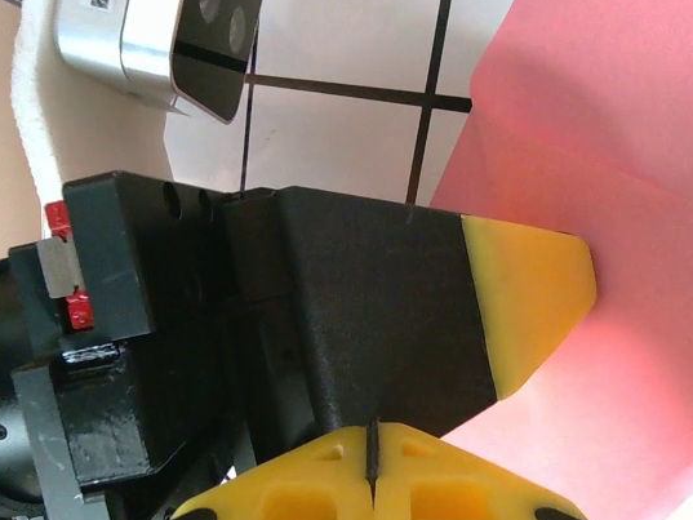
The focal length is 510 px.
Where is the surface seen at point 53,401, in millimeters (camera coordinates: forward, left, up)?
(73, 41, -20)

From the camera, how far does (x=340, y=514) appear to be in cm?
6.3

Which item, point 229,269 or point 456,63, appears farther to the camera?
point 456,63

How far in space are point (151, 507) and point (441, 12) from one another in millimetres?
138

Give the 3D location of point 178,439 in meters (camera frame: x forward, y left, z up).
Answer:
(0.080, 0.026, -0.028)

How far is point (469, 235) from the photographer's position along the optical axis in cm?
9.1

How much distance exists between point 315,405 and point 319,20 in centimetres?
14.1

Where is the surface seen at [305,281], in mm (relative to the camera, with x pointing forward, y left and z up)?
(93, 7, -4)

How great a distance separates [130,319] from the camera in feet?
0.241

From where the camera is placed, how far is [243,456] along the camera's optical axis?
101 mm

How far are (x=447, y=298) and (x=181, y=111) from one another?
0.075 metres

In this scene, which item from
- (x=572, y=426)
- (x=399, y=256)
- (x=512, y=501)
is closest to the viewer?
(x=512, y=501)

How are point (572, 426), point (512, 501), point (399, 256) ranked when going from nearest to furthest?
point (512, 501)
point (399, 256)
point (572, 426)

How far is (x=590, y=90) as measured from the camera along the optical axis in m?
0.113

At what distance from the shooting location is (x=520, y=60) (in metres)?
0.125

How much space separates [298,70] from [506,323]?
139 mm

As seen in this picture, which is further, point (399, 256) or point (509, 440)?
point (509, 440)

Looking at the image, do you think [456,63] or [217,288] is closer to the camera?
[217,288]

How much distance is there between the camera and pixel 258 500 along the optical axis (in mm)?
68

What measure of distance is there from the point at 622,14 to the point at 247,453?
4.73 inches

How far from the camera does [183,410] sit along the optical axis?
0.083 meters

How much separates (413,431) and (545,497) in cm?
2.5

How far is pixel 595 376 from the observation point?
0.117 metres
